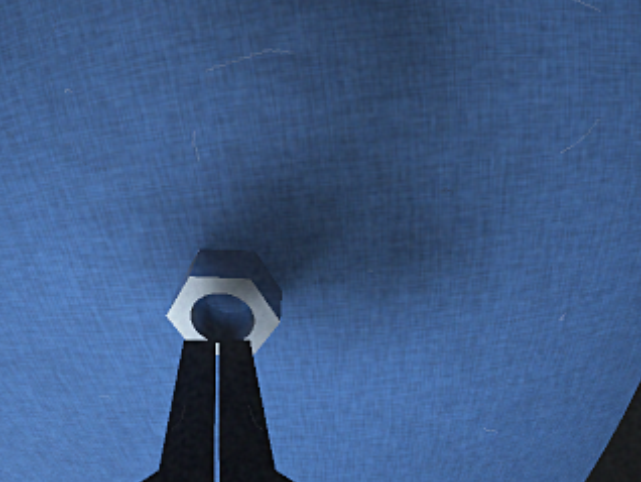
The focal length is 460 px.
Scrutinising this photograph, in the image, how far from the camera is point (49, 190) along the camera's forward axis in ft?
0.444

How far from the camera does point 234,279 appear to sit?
135mm

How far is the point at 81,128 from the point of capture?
0.126m

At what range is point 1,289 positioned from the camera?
0.155 m

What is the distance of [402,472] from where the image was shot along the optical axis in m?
0.218

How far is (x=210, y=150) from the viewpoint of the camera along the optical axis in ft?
0.435

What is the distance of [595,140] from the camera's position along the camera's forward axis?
0.137 metres

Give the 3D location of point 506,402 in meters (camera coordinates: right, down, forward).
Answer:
(0.089, 0.074, 0.195)

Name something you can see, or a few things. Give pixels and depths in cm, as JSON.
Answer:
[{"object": "nut", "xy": [226, 277], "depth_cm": 13.5}]

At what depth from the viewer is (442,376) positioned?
7.21 inches

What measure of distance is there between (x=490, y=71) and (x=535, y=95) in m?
0.018

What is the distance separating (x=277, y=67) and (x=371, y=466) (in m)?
0.190

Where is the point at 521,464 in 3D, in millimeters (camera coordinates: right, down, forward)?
(118, 124, 225)
